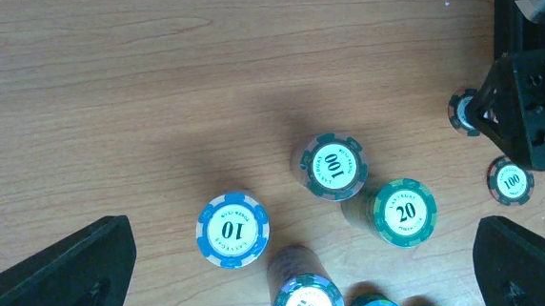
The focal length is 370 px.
Sideways move to line up with the chip at (232, 232), please.
[1] right 4 centimetres
[2] left 4 centimetres
Answer:
2
How far must the end effector move forward until its tips are level with the chip at (232, 232)?
[1] 3 centimetres
[2] 5 centimetres
[3] 8 centimetres
Answer:
3
